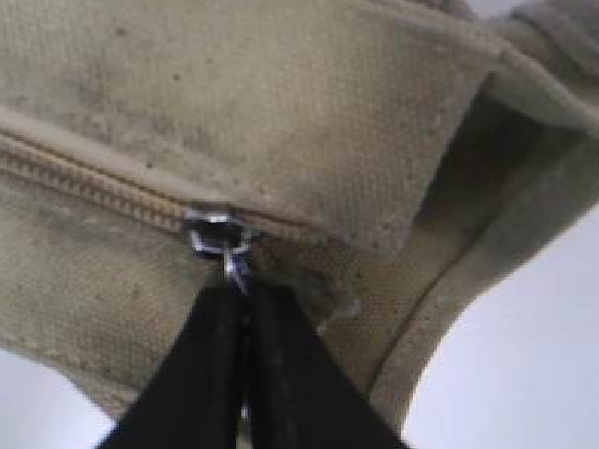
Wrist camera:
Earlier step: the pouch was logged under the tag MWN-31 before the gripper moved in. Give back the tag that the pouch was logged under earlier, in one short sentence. The pouch was logged under the tag MWN-31.
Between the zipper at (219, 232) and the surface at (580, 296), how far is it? 8.4 inches
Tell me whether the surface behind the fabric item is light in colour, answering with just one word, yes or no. Yes
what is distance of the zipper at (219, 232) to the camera 4.5 inches
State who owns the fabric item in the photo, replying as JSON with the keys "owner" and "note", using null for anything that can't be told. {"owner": null, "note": "The photo can't show who owns the fabric item."}
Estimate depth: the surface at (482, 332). 11.8 inches
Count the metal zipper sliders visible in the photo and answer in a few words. One zipper slider
